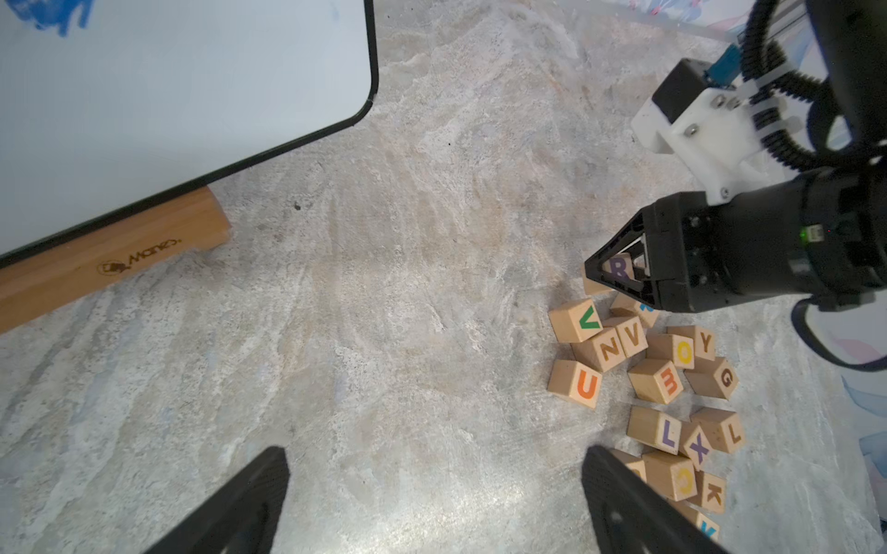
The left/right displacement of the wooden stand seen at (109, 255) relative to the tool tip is 16 centimetres to the left.
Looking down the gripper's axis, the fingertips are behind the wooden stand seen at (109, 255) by 8 centimetres.
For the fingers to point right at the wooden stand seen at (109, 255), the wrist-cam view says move up.
